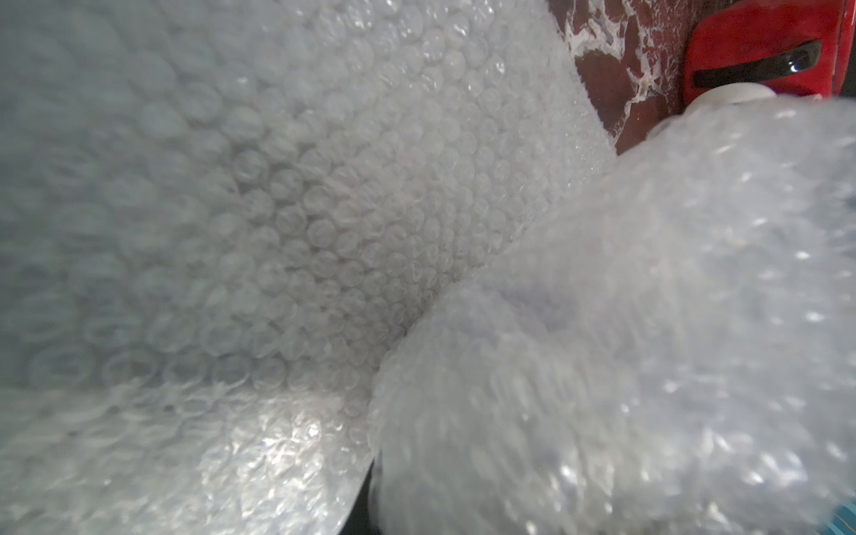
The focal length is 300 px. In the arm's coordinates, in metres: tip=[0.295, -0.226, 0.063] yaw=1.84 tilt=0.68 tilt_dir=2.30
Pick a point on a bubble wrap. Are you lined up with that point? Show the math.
Bubble wrap: pixel (265, 166)
Going straight down, the gripper lands at: (372, 379)
Offset right in the picture ~ -0.035 m
Offset up in the picture ~ 0.078 m
Picture right, in the arm's axes = (cos(yaw), sin(yaw)) = (cos(1.84), sin(1.84)) = (-0.266, 0.964)
Picture up, in the arm's axes = (-sin(yaw), cos(yaw)) = (-0.964, -0.266)
Move = offset right * picture right + offset up * picture up = -0.035 * (-0.266, 0.964) + 0.078 * (-0.964, -0.266) = (-0.066, -0.054) m
Target = tip + move = (0.295, -0.226) + (-0.066, -0.054) = (0.229, -0.280) m
Length of the move = sqrt((-0.066)**2 + (-0.054)**2) = 0.085 m
Lined up (within 0.02 m)? 0.085 >= 0.02, so no
